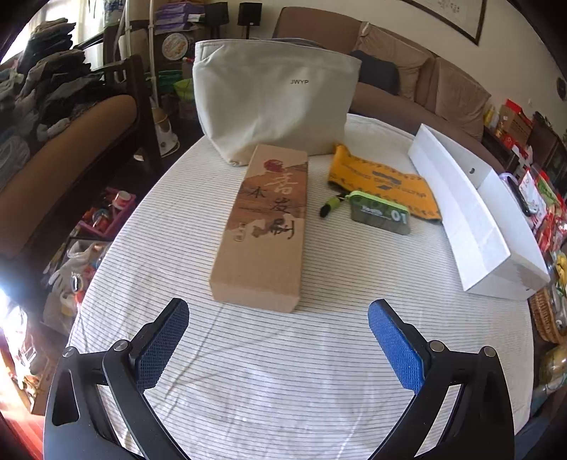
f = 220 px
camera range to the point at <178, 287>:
20.6 centimeters
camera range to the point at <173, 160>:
97.8 centimeters
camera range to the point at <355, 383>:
16.6 centimeters
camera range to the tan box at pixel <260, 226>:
20.6 centimeters
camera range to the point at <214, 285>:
17.1 centimeters
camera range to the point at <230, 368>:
16.6 centimeters
